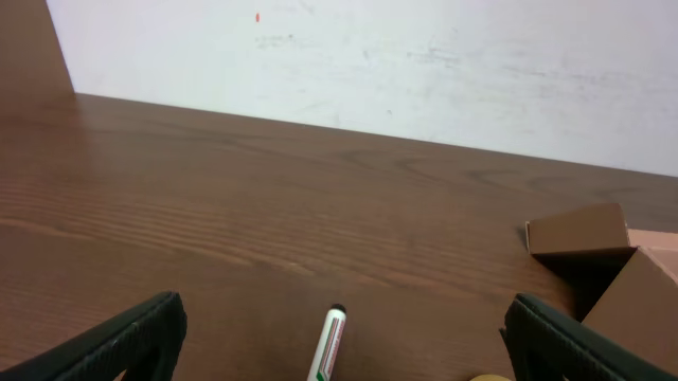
From the viewpoint of this photo, pixel (x=268, y=152) is 523 millimeters away.
From the viewpoint of this photo, pixel (x=653, y=88) is 523 millimeters away.
From the viewpoint of this photo, pixel (x=381, y=22) is 523 millimeters away.
